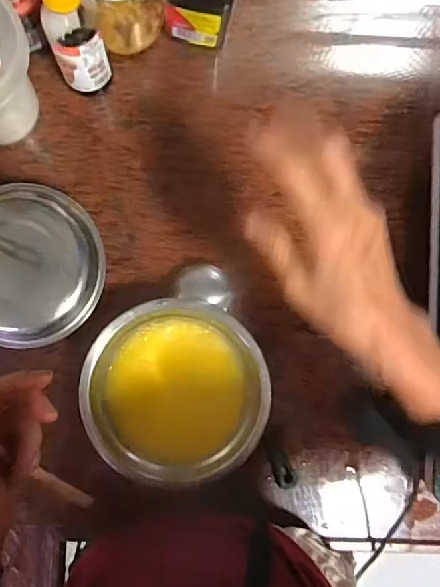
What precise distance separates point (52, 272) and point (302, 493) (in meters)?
0.358

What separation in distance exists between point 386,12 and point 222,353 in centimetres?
41.8

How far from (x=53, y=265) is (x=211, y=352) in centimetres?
19.8

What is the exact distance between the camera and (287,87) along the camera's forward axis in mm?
549

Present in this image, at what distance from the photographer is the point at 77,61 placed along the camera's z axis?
18.10 inches

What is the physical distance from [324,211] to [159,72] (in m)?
0.336

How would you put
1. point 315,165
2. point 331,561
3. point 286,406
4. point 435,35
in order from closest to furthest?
point 315,165 → point 331,561 → point 286,406 → point 435,35

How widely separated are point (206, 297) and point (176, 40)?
273 mm

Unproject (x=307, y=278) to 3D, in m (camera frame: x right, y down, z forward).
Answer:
(0.053, -0.008, 0.308)

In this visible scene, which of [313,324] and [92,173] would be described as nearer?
[313,324]

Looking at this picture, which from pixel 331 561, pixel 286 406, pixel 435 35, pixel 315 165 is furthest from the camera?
pixel 435 35

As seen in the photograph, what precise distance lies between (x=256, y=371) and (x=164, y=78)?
32.5 centimetres

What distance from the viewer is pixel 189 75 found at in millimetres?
545

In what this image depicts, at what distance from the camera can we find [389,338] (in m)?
0.307

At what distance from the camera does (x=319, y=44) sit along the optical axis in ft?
1.854

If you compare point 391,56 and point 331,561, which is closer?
point 331,561

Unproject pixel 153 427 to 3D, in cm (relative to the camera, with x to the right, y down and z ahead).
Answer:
(-6.6, 13.4, 47.6)

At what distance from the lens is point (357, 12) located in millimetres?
578

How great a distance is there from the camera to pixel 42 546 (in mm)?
474

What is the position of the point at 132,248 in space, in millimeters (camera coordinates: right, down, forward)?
(-92, -46, 518)

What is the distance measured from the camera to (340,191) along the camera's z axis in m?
0.297

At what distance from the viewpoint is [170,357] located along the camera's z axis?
484mm

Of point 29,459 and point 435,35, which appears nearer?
point 29,459
